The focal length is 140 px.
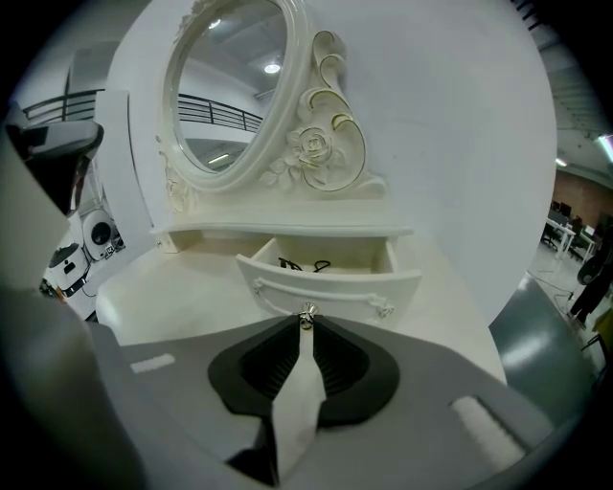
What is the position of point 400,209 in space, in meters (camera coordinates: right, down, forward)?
(0.174, -0.062, 0.237)

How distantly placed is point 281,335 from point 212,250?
0.35m

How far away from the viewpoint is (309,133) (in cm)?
21.2

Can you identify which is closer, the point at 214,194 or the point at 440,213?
the point at 440,213

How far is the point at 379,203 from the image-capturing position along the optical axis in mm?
242

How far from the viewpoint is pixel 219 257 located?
0.30m

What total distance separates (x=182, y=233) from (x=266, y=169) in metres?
0.33

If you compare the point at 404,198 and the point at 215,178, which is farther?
the point at 215,178

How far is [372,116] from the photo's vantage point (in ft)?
0.58

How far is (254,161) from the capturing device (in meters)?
0.27

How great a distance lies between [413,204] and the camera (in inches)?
8.87

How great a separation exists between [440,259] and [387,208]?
137mm

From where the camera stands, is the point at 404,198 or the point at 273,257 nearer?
the point at 273,257

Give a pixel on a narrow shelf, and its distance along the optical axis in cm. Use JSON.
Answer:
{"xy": [288, 230], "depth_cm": 16.9}

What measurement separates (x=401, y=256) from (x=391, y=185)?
0.419 ft

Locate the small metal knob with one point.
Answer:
(306, 312)

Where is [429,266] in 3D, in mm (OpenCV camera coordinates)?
(202, 39, 194)

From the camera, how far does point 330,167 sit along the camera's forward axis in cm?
23.1

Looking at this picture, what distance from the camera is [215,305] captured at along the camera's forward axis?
0.18 m
